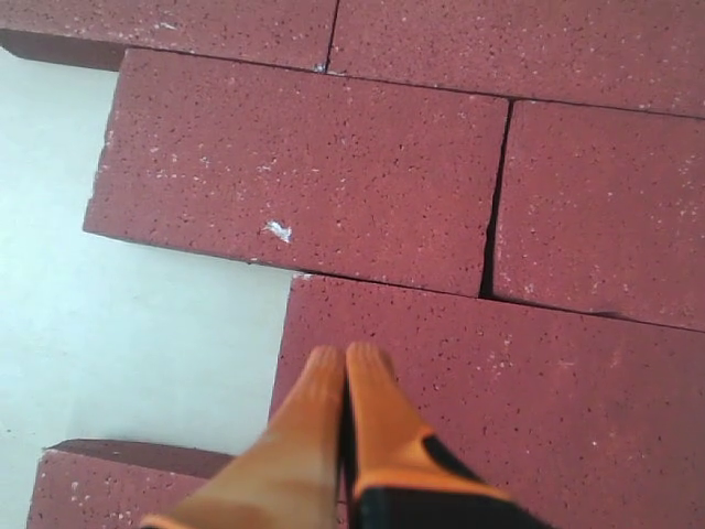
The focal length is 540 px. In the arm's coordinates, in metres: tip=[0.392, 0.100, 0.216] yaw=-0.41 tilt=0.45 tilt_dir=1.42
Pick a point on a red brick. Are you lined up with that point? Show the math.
Red brick: pixel (568, 408)
Where the gripper would land: (383, 323)
Error right in the image: about 0.100 m
Error up in the image: about -0.042 m
Image right, in the arm's axes = (cos(yaw), sin(yaw)) = (cos(-0.41), sin(-0.41)) = (0.917, -0.399)
Image up, in the arm's axes = (-sin(yaw), cos(yaw)) = (0.399, 0.917)
Move = error right * image right + error up * image up = 0.100 * (0.917, -0.399) + (-0.042) * (0.399, 0.917) = (0.075, -0.078) m
New position = tip + move = (0.392, 0.100) + (0.075, -0.078) = (0.467, 0.022) m
Length of the move = sqrt(0.075^2 + (-0.078)^2) = 0.108 m
Lined up (within 0.02 m)? 0.108 >= 0.02, so no
